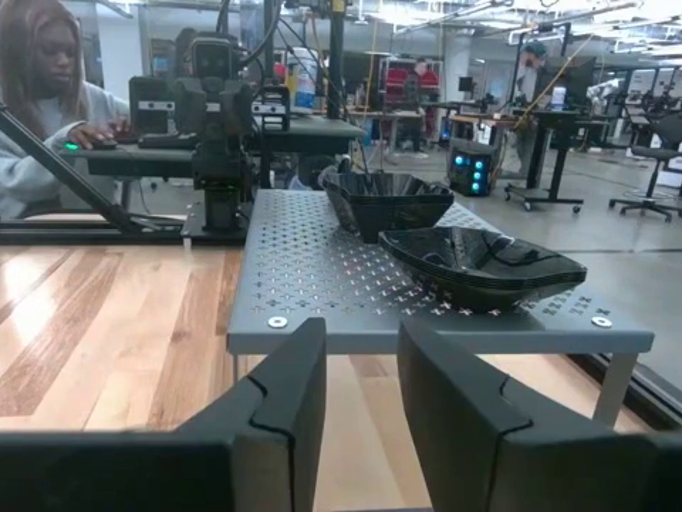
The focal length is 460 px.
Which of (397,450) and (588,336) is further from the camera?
(397,450)

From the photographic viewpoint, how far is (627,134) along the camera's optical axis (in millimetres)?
5390

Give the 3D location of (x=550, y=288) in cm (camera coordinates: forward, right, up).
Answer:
(24.2, 10.7, -1.6)

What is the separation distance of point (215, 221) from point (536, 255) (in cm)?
57.1

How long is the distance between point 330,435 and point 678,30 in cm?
594.2

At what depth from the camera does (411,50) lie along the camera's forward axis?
4.579 meters

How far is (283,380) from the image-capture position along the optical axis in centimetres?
7.3

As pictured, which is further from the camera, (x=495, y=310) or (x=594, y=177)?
(x=594, y=177)

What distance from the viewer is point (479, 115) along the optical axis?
4696 mm

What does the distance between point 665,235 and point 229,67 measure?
15.728 feet

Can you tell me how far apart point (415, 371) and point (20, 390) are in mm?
398

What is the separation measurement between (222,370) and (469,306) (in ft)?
0.829

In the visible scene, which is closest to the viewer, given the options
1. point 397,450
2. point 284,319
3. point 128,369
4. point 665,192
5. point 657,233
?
point 284,319

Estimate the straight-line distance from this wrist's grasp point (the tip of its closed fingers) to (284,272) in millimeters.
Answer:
181

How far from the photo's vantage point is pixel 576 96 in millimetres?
4613

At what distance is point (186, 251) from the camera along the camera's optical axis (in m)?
0.702

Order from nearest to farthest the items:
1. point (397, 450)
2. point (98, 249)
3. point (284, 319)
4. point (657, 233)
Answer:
point (284, 319)
point (397, 450)
point (98, 249)
point (657, 233)

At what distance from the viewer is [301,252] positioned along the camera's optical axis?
32.2cm

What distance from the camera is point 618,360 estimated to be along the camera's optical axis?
0.268 m

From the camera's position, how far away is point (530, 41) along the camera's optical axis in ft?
15.168

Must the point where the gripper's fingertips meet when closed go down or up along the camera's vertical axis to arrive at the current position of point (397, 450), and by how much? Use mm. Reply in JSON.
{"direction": "down", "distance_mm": 122}

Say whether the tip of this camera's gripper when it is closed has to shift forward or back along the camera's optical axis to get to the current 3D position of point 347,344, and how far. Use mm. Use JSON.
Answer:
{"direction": "forward", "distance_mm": 108}

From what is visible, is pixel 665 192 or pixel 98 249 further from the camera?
pixel 665 192

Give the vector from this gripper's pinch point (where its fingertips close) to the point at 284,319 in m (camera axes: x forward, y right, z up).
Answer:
(0.116, -0.033, -0.012)

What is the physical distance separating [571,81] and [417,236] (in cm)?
511.8

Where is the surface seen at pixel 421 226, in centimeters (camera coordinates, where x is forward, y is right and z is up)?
(35.5, 6.0, 2.2)

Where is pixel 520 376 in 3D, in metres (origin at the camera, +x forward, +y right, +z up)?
(0.437, 0.167, -0.112)
